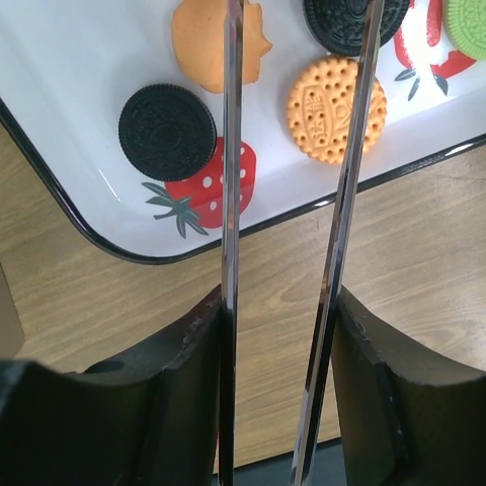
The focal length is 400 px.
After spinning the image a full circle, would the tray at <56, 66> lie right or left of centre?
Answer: left
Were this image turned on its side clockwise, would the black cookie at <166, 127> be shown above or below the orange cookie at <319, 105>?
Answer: above
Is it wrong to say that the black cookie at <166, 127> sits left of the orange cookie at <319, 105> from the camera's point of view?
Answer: no
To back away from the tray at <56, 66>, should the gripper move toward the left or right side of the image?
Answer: right
